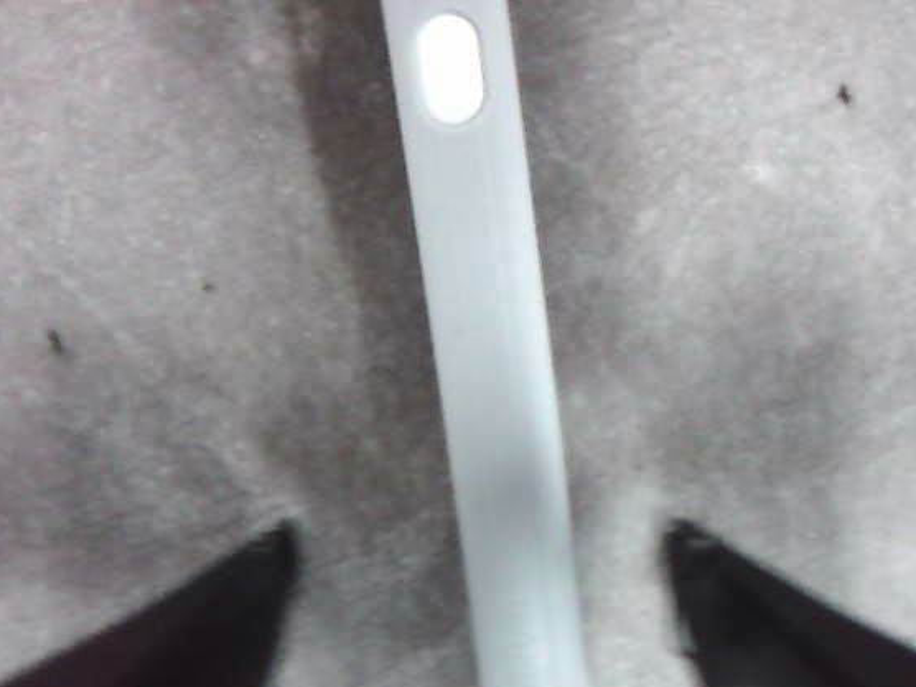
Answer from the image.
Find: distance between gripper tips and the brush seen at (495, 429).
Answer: 0.026 m
